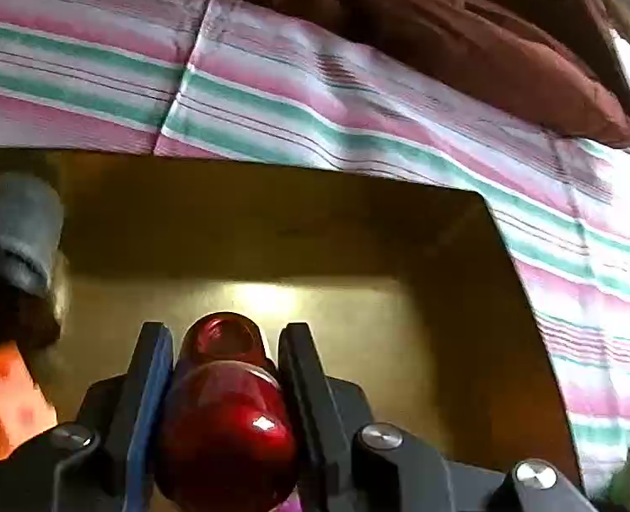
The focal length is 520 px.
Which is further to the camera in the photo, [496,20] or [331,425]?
[496,20]

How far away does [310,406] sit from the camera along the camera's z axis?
9.2cm

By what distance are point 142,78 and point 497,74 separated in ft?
1.025

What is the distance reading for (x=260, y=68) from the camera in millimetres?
354

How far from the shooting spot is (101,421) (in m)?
0.083

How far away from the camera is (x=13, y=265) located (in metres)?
0.164

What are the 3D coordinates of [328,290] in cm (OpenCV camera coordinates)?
(0.7, 1.9, 28.0)

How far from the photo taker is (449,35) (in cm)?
41.6

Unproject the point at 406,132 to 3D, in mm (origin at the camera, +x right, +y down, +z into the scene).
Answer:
(70, -90, 376)

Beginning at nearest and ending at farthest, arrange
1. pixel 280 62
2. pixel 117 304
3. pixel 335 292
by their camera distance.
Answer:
pixel 117 304, pixel 335 292, pixel 280 62

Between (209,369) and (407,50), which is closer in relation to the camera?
(209,369)

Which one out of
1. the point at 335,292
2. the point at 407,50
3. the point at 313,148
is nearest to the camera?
the point at 335,292

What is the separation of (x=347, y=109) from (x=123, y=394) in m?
0.319

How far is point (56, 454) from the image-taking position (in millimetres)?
70

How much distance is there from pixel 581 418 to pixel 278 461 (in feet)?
1.008

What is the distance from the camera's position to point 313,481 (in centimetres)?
7.9

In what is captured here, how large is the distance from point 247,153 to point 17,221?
160 millimetres

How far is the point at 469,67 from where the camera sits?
431 mm

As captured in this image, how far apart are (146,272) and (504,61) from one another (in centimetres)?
36.5

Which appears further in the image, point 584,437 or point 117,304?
point 584,437

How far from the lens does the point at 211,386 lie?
0.091 metres

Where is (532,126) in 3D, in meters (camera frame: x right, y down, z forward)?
(0.222, -0.121, 0.477)

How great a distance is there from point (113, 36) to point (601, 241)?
1.464 ft
